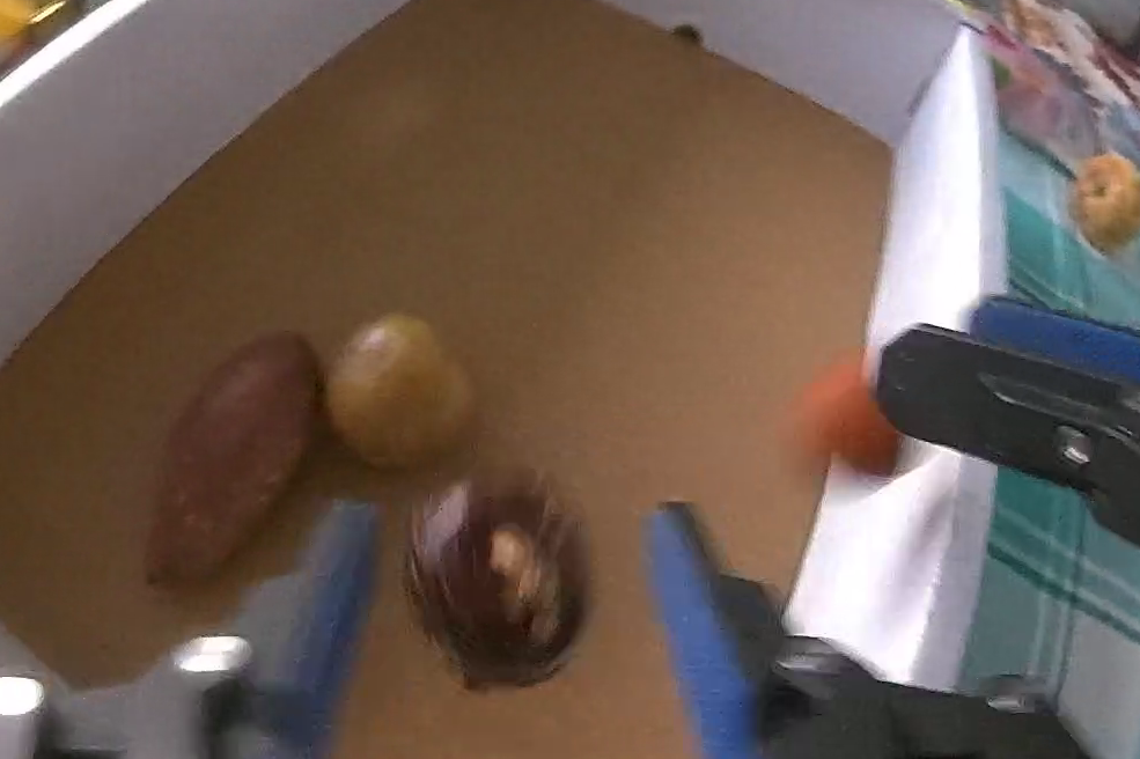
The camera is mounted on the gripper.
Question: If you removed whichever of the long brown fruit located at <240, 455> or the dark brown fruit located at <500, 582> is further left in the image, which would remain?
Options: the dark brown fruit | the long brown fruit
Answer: the dark brown fruit

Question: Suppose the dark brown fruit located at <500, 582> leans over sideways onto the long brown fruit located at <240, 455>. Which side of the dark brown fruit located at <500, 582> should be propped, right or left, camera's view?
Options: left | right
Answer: left

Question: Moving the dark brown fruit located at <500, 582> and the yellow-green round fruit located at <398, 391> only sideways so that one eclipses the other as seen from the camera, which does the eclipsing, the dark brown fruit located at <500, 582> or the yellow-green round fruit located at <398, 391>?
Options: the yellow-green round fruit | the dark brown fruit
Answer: the dark brown fruit

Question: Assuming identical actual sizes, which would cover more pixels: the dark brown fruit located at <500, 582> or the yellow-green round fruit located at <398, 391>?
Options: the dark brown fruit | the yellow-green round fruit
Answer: the dark brown fruit

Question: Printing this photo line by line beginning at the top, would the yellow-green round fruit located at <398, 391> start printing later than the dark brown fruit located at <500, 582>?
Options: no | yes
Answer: no

